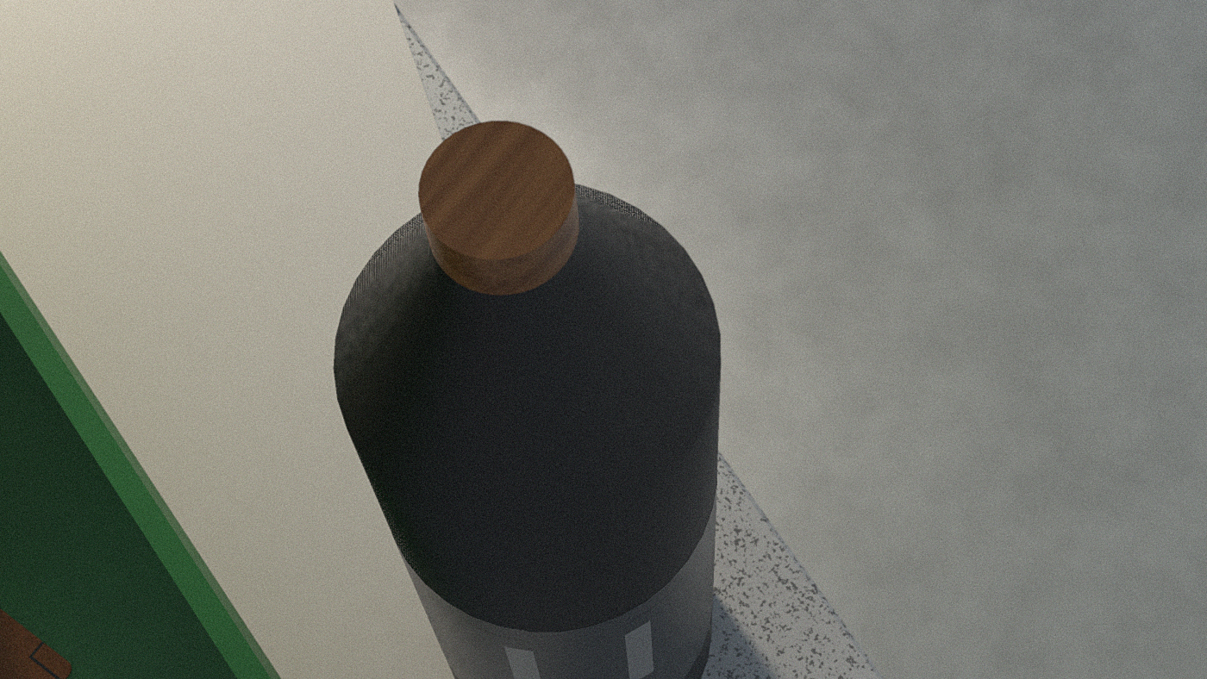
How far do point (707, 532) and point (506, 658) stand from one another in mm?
65

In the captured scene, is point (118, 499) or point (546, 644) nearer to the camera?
point (546, 644)

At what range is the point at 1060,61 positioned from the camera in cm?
173.8

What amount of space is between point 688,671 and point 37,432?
247 mm

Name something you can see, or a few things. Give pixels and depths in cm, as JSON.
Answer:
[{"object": "bottle", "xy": [540, 417], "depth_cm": 42.0}]

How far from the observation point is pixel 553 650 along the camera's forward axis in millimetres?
528

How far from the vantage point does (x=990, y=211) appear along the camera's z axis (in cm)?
168.4

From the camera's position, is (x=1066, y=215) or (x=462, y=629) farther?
(x=1066, y=215)

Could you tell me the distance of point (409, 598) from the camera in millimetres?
678

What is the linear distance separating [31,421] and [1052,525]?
1032 millimetres

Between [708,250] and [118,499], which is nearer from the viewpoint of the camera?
[118,499]

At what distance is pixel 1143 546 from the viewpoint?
156.3cm

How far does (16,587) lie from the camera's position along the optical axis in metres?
0.682

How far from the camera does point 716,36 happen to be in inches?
69.37

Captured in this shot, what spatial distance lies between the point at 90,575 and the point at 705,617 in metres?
0.217

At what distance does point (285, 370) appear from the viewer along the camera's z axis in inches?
28.06

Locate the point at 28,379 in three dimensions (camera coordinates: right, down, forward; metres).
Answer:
(-0.202, 0.014, 0.712)

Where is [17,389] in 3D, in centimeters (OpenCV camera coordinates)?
(-20.6, 1.7, 71.1)
